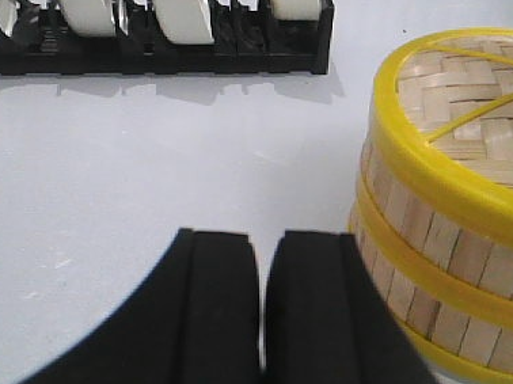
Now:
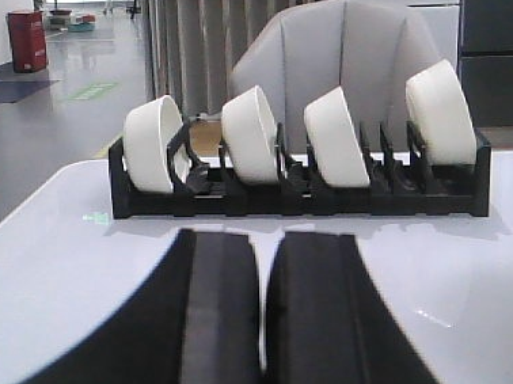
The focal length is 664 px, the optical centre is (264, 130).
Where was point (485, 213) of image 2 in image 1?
[324, 70]
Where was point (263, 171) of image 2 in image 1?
[100, 26]
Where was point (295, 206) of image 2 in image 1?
[136, 65]
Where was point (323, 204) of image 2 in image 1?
[166, 62]
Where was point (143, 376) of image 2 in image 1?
on the gripper
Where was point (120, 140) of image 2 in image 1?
out of view
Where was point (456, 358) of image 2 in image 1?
hidden
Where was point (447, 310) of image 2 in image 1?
[277, 190]
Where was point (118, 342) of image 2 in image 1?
on the gripper
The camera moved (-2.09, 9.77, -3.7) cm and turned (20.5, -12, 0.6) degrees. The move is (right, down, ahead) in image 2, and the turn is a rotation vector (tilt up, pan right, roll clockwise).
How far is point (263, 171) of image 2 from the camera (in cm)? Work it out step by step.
Match in image 1: (100, 26)
Lens distortion: small
Corrected for the turn = (100, 26) rotated by (-20.5, 12, -0.6) degrees = (243, 268)
Parallax in y = 268 - 171 = 97 px
Pixels from centre = 268 - 130 = 138 px
Depth = (focal length * move down - pixels from centre * move ahead) / parallax = (664 * 9.77 - 138 * (-3.7)) / 97 = (6487.28 - (-510.6)) / 97 = 6997.88 / 97 = 72.1 cm
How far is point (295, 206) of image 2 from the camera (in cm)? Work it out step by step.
Match in image 1: (136, 65)
Lens distortion: small
Corrected for the turn = (136, 65) rotated by (-20.5, 12, -0.6) degrees = (277, 307)
Parallax in y = 307 - 206 = 101 px
Pixels from centre = 307 - 130 = 177 px
Depth = (focal length * move down - pixels from centre * move ahead) / parallax = (664 * 9.77 - 177 * (-3.7)) / 101 = (6487.28 - (-654.9)) / 101 = 7142.18 / 101 = 70.7 cm
